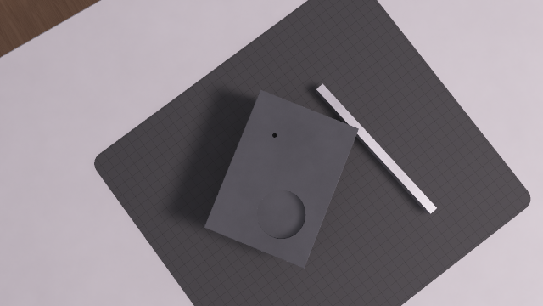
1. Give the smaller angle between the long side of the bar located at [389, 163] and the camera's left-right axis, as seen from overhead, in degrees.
48
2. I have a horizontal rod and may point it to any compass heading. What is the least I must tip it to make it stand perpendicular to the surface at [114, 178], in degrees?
90
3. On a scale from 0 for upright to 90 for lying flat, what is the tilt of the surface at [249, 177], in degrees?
90
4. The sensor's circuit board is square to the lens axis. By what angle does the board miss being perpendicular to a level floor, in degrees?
85
